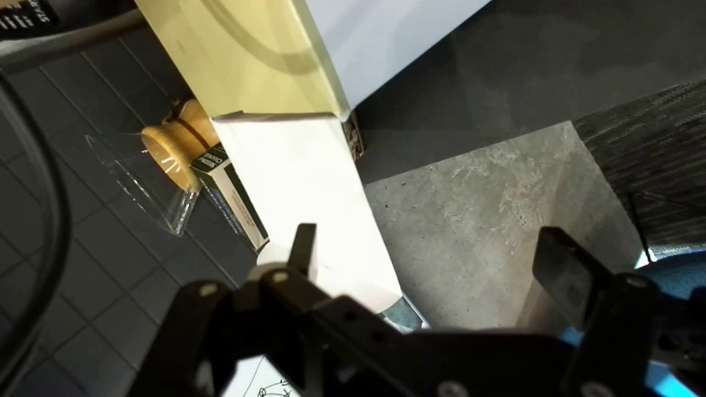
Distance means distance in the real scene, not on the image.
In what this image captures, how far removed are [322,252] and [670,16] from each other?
0.806 feet

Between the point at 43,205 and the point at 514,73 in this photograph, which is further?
the point at 43,205

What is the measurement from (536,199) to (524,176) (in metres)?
0.071

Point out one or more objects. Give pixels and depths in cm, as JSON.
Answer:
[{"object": "small green-and-cream carton", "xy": [236, 198], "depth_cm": 36.4}, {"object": "wooden collar", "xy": [181, 151], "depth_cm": 43.2}]

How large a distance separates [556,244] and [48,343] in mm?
525

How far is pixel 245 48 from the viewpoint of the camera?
207mm

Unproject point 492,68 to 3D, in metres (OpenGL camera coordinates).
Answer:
(0.105, 0.098, -0.304)

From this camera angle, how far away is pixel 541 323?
1.073 m

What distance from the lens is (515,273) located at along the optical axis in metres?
1.032

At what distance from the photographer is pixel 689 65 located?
22.4 cm

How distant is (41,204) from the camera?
0.461 metres

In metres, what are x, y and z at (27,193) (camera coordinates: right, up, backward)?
(-0.368, 0.006, -0.458)

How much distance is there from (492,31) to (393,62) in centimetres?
11.8

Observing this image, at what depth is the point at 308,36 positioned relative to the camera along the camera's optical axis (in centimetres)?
17.6

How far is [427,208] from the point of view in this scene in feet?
3.032

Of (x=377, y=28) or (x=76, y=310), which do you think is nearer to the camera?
(x=377, y=28)

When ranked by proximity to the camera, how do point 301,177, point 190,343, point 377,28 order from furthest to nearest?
point 301,177 → point 377,28 → point 190,343

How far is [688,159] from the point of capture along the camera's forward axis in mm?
1114
